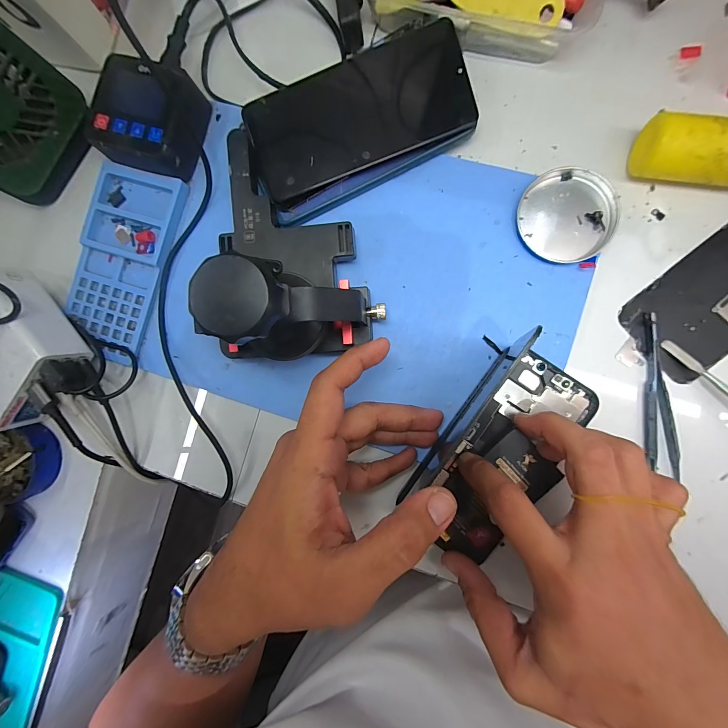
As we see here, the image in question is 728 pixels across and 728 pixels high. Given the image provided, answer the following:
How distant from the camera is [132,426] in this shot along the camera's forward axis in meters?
0.276

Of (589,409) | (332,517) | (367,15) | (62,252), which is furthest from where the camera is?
(62,252)

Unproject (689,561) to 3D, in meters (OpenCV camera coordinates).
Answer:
(0.220, 0.134, 0.227)

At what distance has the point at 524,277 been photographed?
23.9 centimetres

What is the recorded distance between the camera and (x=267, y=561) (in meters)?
0.158

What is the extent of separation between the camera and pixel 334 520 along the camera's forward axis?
0.163 m

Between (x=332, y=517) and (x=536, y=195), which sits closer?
(x=332, y=517)

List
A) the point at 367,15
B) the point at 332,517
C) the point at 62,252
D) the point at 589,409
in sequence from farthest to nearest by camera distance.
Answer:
1. the point at 62,252
2. the point at 367,15
3. the point at 589,409
4. the point at 332,517

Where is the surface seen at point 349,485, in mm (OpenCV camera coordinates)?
(-9, 79, 218)

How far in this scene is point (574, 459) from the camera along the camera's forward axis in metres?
0.174

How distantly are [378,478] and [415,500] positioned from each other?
0.200 feet

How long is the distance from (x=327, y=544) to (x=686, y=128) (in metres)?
0.319

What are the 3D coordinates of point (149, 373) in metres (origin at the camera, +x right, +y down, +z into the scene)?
(-0.175, 0.008, 0.273)

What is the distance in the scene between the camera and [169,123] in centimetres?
24.0

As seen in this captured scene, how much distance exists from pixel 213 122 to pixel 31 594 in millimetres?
423

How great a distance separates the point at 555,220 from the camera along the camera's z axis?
238 millimetres

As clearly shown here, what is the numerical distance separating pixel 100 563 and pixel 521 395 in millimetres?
389

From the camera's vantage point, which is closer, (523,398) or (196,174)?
(523,398)

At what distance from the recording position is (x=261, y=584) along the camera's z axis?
6.14 inches

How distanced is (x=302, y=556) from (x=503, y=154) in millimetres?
297

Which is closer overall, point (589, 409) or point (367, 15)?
point (589, 409)

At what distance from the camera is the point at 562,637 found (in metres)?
0.157

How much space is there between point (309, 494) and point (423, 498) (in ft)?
0.182
